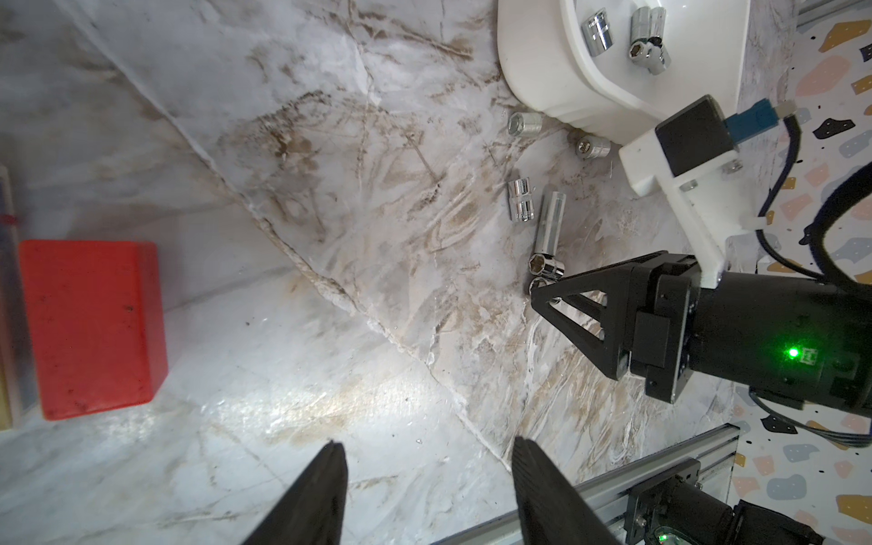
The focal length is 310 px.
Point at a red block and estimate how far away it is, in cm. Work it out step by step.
Pixel: (92, 284)
Edge pixels: (86, 241), (103, 410)
Apparent span = √((103 − 86)² + (410 − 241)²) = 170 px
True span ≈ 5.6 cm
Distance from the camera = focal length × true span / apparent span = 310 × 5.6 / 170 = 10.2 cm
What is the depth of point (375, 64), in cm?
17.3
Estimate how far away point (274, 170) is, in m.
0.15
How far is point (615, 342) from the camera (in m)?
0.18
